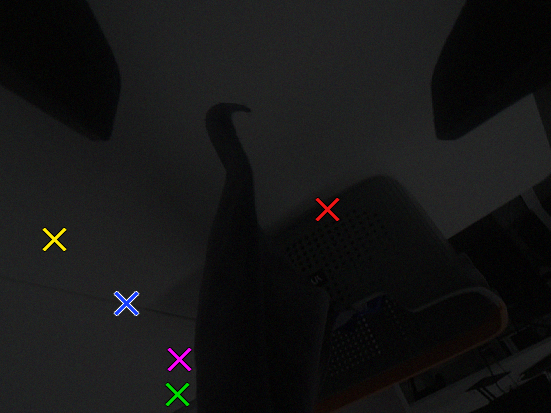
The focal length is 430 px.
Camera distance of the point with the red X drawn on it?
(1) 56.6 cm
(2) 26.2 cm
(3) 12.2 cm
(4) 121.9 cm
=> 1
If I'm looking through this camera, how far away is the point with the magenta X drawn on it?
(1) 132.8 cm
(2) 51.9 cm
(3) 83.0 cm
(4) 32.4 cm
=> 3
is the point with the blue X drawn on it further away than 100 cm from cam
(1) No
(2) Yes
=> 1
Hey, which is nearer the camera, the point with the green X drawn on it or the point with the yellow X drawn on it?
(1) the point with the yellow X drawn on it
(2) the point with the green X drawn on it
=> 1
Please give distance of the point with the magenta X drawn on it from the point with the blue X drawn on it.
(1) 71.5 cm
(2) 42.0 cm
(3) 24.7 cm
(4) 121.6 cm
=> 3
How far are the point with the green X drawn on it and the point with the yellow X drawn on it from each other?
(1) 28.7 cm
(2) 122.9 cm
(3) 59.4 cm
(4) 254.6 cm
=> 3
